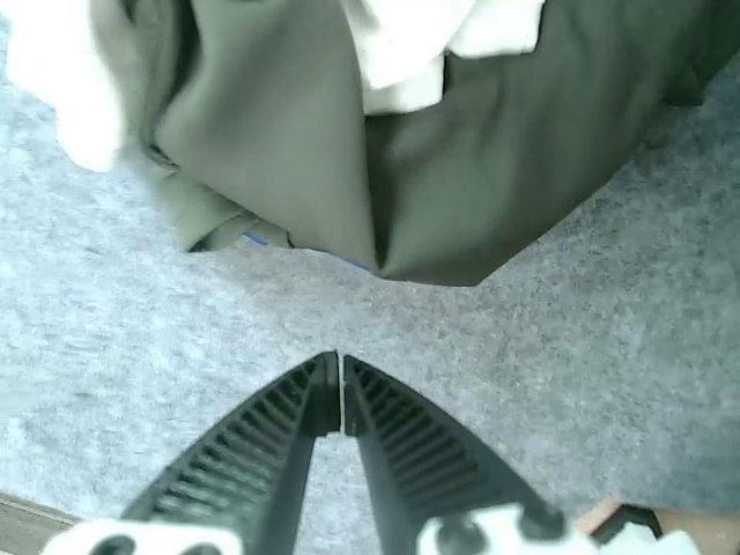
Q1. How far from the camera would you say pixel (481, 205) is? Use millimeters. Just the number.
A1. 160

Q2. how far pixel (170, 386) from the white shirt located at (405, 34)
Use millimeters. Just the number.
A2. 212

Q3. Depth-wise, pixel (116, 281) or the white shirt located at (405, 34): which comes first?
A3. white shirt located at (405, 34)

